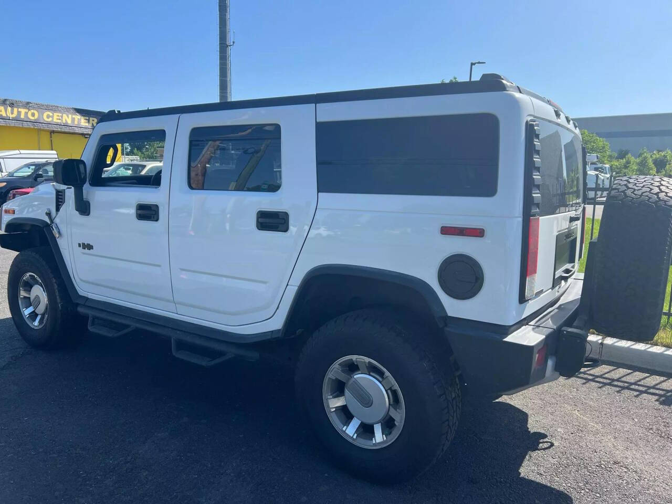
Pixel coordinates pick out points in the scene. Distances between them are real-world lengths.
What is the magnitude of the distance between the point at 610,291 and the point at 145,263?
3.13m

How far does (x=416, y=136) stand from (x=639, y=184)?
4.77 feet

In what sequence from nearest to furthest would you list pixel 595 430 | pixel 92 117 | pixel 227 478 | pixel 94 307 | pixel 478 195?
pixel 478 195, pixel 227 478, pixel 595 430, pixel 94 307, pixel 92 117

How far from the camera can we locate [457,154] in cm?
265

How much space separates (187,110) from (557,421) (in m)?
3.43

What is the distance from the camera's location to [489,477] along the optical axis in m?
3.08

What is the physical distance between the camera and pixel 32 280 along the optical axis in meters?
4.95

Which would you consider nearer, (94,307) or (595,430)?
(595,430)

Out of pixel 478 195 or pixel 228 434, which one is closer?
pixel 478 195

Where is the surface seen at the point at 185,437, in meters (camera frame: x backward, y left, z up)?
(-3.49, 1.00, -1.22)

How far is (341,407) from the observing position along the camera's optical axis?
3.12m

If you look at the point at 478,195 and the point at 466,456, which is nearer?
the point at 478,195

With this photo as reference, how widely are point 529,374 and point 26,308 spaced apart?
459cm

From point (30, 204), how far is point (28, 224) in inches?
8.7

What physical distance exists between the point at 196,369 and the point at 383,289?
234 centimetres

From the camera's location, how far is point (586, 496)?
292cm

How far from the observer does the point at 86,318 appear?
4.95 metres

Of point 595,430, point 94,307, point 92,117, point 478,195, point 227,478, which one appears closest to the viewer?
point 478,195

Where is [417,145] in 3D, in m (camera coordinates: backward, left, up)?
(-2.77, -0.43, 0.56)

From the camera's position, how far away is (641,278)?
2.91m

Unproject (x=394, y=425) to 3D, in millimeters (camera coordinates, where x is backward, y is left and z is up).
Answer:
(-2971, -325, -973)

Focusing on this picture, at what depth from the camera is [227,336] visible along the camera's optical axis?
3.54 m

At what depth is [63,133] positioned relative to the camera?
2642 cm
